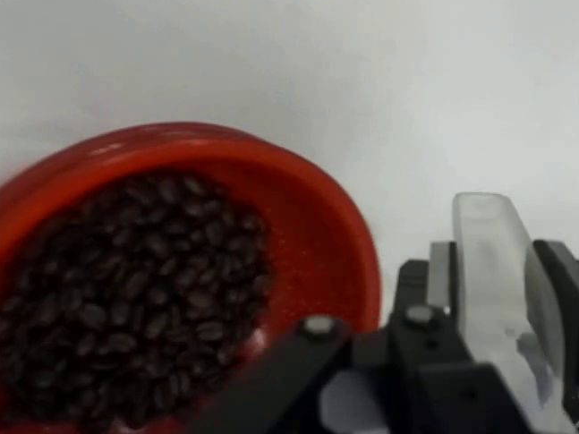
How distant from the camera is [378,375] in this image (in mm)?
118

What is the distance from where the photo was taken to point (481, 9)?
340mm

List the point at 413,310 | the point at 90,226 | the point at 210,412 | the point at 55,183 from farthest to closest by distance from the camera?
the point at 90,226
the point at 55,183
the point at 413,310
the point at 210,412

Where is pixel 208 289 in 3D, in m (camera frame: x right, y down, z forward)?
(-0.032, 0.029, 0.270)

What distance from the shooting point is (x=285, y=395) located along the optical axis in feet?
0.343

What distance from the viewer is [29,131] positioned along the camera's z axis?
252 mm

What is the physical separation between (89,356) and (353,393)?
166mm

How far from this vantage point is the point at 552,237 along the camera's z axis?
438mm

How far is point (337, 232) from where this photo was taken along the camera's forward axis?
24.3cm

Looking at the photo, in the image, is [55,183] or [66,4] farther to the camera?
[66,4]

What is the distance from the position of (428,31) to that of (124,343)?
20.6cm

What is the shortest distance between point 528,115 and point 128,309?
26.0 centimetres

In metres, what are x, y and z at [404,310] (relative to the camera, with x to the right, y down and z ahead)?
(0.023, 0.018, 0.127)

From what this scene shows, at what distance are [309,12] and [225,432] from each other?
0.230 meters

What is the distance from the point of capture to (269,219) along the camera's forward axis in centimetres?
26.6

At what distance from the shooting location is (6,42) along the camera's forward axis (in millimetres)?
240

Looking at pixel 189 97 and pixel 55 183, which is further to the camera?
pixel 189 97

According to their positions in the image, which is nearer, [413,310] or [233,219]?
[413,310]

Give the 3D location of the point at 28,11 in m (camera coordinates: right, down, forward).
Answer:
(-0.089, -0.071, 0.239)

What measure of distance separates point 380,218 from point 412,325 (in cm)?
23.1

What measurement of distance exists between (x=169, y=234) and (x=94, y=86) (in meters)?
0.063

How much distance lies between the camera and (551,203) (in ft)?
1.395

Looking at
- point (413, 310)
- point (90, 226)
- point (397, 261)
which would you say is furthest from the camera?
point (397, 261)
